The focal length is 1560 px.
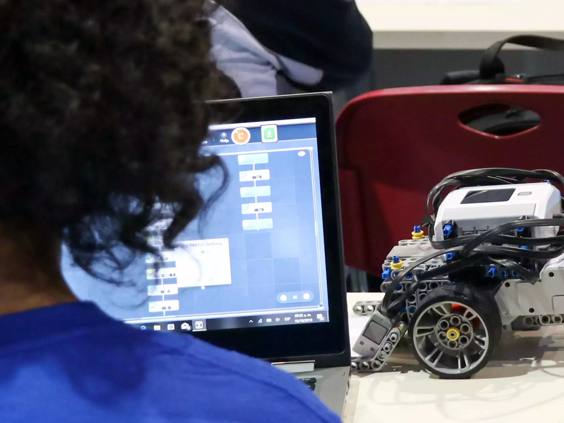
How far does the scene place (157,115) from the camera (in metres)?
0.78

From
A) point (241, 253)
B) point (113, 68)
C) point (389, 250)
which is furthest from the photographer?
point (389, 250)

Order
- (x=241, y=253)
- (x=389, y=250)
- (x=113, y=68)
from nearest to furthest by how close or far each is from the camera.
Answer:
(x=113, y=68) → (x=241, y=253) → (x=389, y=250)

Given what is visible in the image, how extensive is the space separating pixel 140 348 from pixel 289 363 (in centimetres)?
85

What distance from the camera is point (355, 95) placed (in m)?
2.96

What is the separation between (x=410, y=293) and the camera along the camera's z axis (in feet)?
5.45

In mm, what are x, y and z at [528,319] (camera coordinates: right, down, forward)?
(265, 116, 1668)

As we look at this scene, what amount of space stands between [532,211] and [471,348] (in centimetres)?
16

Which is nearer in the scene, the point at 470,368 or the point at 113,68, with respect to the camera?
the point at 113,68

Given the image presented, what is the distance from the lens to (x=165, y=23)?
78 centimetres

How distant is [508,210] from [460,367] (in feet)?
0.58

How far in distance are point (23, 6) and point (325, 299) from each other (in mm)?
908

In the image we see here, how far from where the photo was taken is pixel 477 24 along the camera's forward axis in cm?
271

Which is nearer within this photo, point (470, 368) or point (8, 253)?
point (8, 253)

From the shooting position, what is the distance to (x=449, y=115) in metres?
2.11

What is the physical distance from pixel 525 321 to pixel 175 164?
94cm

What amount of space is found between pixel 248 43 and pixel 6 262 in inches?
67.7

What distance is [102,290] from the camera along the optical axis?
5.24ft

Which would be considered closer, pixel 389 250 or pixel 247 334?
pixel 247 334

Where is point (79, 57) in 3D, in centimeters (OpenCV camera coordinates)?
(-9, -7, 74)

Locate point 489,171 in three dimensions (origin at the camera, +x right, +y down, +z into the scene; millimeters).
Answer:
(244, -47, 1828)

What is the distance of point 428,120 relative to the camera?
2.13 m

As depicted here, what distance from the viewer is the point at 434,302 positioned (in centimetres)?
164
